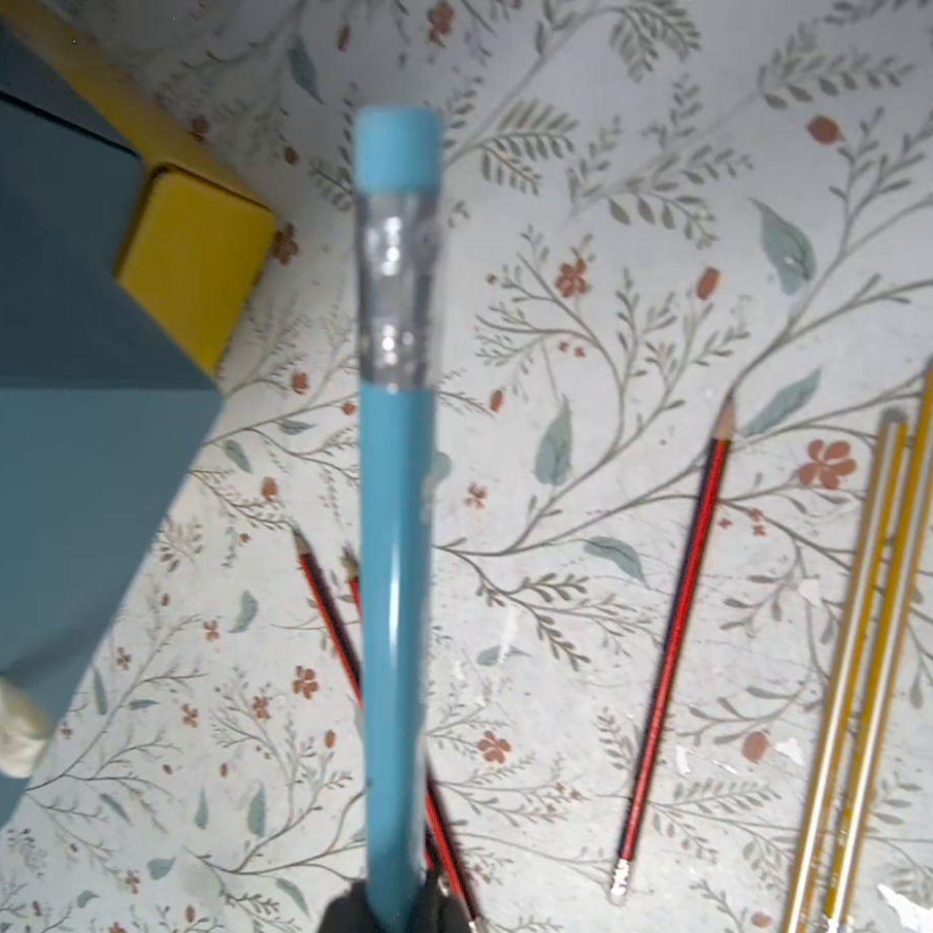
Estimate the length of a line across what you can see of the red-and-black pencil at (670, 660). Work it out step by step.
Real span ~ 18.4 cm
Endpoints: (614, 901), (732, 394)
Apparent span = sqrt((732 - 614)**2 + (901 - 394)**2) = 521 px
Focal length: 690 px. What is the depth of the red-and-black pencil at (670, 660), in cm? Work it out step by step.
Distance from the camera = focal length * real span / apparent span = 690 * 18.4 / 521 = 24.4 cm
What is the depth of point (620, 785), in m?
0.272
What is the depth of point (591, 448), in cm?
26.4
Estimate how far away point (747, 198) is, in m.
0.227
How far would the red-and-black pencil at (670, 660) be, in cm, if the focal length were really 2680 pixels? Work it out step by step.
Distance from the camera = focal length * real span / apparent span = 2680 * 18.4 / 521 = 94.6 cm
